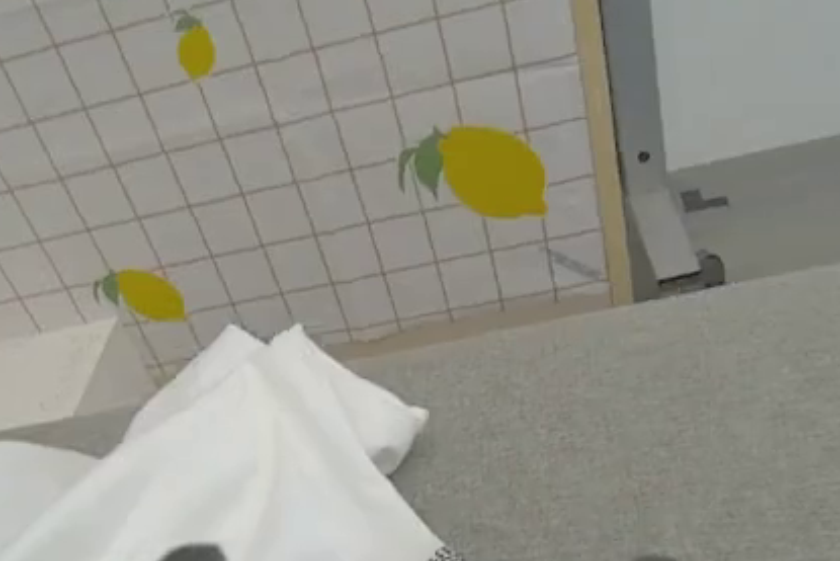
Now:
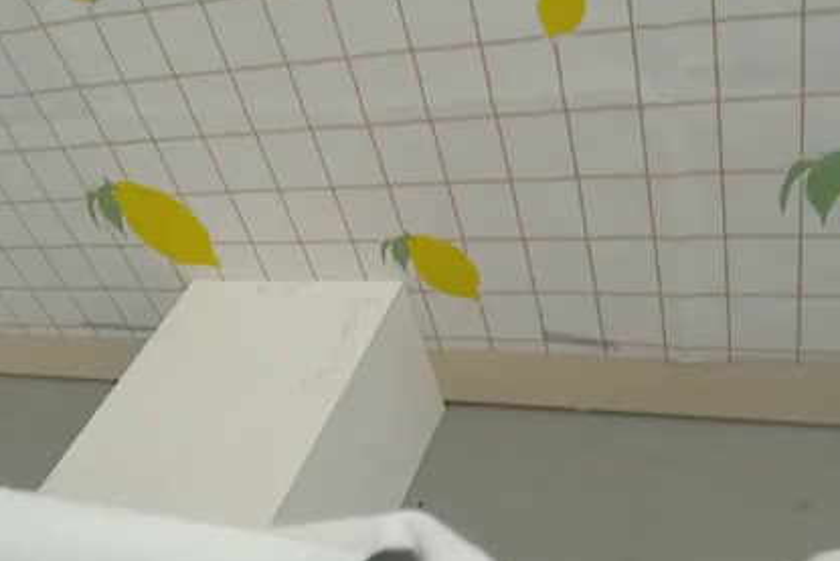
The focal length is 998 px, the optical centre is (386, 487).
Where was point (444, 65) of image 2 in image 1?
[114, 117]
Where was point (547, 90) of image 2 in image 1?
[201, 124]
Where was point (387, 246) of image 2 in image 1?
[98, 286]
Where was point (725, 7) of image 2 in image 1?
[318, 37]
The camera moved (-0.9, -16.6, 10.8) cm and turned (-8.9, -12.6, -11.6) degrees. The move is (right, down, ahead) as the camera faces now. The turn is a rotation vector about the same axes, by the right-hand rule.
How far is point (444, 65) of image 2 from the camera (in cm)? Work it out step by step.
In image 1: (114, 117)
Lens distortion: small
With the camera's turn undone = (114, 117) rotated by (8.9, 12.6, 11.6) degrees = (426, -86)
Parallax in y = -86 - 65 = -151 px
Pixels from centre = -86 - 487 = -573 px
Depth = (focal length * move down - pixels from centre * move ahead) / parallax = (998 * (-16.6) - (-573) * 10.8) / (-151) = (-16566.8 - (-6188.4)) / (-151) = -10378.4 / (-151) = 68.7 cm
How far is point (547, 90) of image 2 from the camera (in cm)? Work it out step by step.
In image 1: (201, 124)
Lens distortion: small
With the camera's turn undone = (201, 124) rotated by (8.9, 12.6, 11.6) degrees = (514, -69)
Parallax in y = -69 - 90 = -159 px
Pixels from centre = -69 - 487 = -556 px
Depth = (focal length * move down - pixels from centre * move ahead) / parallax = (998 * (-16.6) - (-556) * 10.8) / (-159) = (-16566.8 - (-6004.8)) / (-159) = -10562 / (-159) = 66.4 cm
